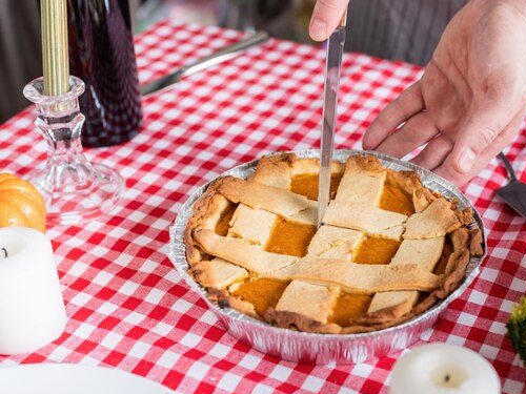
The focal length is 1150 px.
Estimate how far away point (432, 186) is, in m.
0.884
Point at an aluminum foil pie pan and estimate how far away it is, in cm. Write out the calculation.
Pixel: (325, 341)
Edges: (196, 291), (477, 272)
Size in the image = sqrt((477 - 196)^2 + (291 - 272)^2) = 282 px
Physical size ≈ 18.3 cm
Depth = focal length * physical size / size in the image = 1150 * 18.3 / 282 = 74.6 cm
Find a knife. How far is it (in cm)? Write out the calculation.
Pixel: (329, 112)
Edges: (319, 226), (346, 9)
Size in the image = sqrt((346 - 319)^2 + (226 - 9)^2) = 219 px
Physical size ≈ 15.6 cm
Depth = focal length * physical size / size in the image = 1150 * 15.6 / 219 = 81.9 cm
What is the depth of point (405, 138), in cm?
97.3
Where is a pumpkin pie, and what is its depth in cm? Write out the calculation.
Pixel: (336, 256)
Edges: (186, 242), (481, 250)
Size in the image = sqrt((481 - 186)^2 + (250 - 242)^2) = 295 px
Physical size ≈ 20.7 cm
Depth = focal length * physical size / size in the image = 1150 * 20.7 / 295 = 80.7 cm
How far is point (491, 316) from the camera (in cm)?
80.4
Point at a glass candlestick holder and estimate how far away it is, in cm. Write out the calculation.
Pixel: (69, 161)
Edges: (42, 78), (86, 220)
Size in the image = sqrt((86 - 42)^2 + (220 - 78)^2) = 149 px
Physical size ≈ 11.8 cm
Depth = focal length * physical size / size in the image = 1150 * 11.8 / 149 = 91.1 cm
